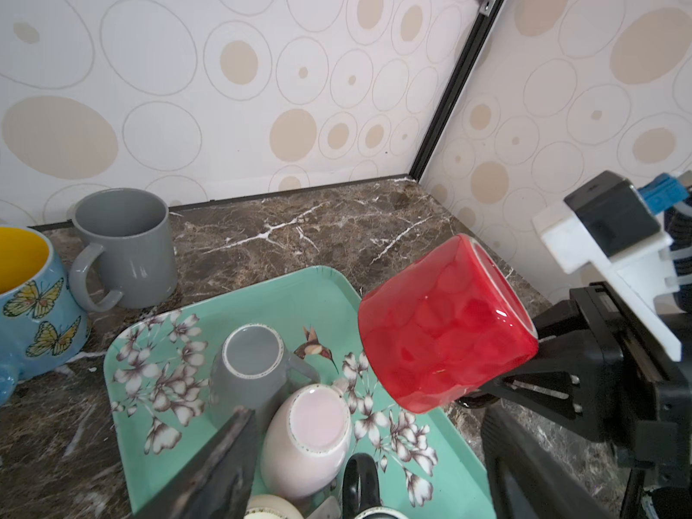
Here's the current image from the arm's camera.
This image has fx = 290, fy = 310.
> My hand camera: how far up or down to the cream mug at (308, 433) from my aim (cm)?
Down 13.4 cm.
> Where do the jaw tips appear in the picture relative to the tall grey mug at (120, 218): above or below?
Below.
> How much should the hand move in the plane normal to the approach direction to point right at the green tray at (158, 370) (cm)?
Left 23.2 cm, down 15.8 cm.
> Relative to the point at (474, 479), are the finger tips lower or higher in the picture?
Higher.
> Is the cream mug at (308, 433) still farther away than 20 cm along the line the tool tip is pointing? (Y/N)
N.
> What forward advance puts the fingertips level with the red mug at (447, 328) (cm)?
6.5 cm.
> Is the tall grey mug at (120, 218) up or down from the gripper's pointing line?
Down.
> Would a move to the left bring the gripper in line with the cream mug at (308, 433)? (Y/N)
Y.
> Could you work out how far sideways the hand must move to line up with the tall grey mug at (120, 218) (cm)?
Left 28.8 cm.
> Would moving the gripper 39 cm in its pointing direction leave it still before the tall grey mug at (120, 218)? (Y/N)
N.
